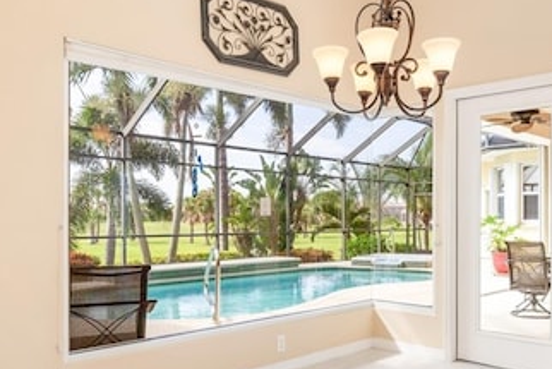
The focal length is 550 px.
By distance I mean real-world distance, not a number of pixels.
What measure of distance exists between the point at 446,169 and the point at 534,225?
2.90 ft

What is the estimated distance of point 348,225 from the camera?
5496mm

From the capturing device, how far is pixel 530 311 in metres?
4.02

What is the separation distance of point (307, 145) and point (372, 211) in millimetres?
944

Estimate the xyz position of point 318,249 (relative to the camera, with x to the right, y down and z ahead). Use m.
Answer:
(0.43, 0.65, 5.41)

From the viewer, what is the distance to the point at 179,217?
5.43 meters

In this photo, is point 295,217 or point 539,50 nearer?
point 539,50

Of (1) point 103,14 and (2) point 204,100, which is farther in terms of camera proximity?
(2) point 204,100

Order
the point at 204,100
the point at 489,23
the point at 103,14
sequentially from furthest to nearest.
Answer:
1. the point at 204,100
2. the point at 489,23
3. the point at 103,14

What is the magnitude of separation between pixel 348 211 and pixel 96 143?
2.42 meters

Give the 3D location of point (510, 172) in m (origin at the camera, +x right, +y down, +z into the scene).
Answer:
(1.86, -0.10, 4.14)

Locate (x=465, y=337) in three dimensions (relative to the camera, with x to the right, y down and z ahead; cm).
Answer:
(159, 128, 437)

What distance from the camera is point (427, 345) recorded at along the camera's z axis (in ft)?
15.0

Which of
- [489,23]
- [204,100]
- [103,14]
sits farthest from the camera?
[204,100]

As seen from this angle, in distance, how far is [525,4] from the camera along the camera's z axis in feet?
13.3

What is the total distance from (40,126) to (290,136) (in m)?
2.80

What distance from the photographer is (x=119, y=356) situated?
136 inches

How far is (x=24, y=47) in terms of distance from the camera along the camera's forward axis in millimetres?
3184

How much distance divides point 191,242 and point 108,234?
739 mm

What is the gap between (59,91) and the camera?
3.30m

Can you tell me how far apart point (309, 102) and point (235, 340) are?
6.56 ft

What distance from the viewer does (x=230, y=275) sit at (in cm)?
474

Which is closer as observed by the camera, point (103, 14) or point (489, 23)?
point (103, 14)
